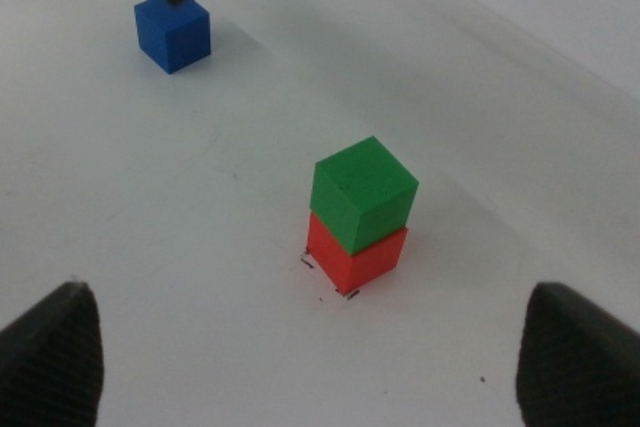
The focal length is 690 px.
In a mirrored copy of the camera image, which side of the green cube seen at [363, 188] would the blue cube seen at [174, 25] appear on: right or left? Answer: right
If the camera rolled a full turn around its lens axis, which side of the image would the blue cube seen at [174, 25] be on, right or left? Answer: left
